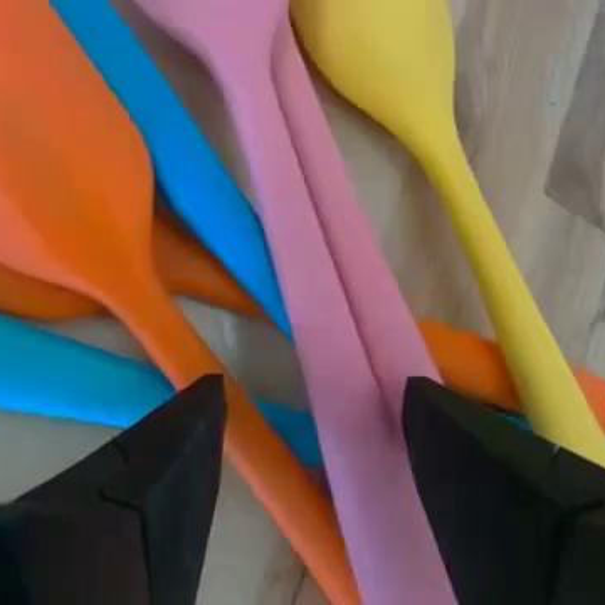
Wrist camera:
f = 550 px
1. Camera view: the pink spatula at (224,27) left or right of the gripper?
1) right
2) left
2)
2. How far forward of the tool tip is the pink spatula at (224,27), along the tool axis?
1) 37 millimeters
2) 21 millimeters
1)
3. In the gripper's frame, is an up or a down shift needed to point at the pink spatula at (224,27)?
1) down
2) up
2)
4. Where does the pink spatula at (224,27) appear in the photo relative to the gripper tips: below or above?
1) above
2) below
1)
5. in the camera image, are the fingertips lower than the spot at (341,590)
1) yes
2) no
2)
